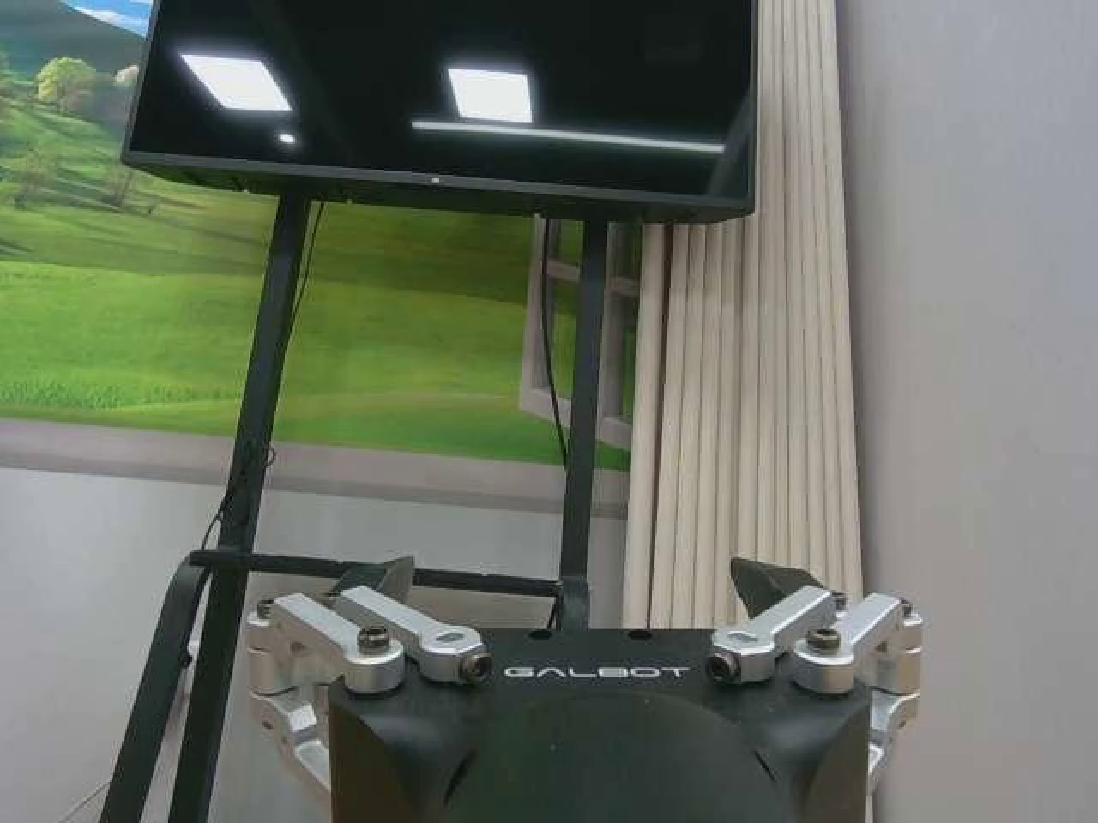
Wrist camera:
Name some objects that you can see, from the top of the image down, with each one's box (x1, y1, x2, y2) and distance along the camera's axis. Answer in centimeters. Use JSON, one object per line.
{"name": "black flat-screen television", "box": [124, 0, 757, 221], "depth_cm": 103.4}
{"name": "beige curtain", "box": [624, 0, 861, 628], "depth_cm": 107.4}
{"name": "black metal TV stand", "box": [100, 194, 607, 823], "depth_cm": 84.4}

